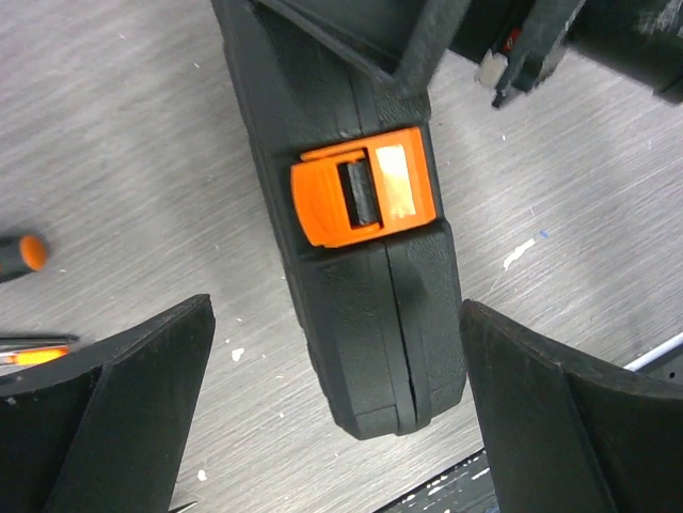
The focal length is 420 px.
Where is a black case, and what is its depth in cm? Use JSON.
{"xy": [378, 301], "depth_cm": 16.4}
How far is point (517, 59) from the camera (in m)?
0.113
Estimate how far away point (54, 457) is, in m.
0.065
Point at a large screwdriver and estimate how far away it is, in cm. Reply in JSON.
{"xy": [25, 251], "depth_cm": 25.3}
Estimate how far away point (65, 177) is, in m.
0.268
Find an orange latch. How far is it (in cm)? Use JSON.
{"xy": [392, 157], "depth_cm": 15.0}
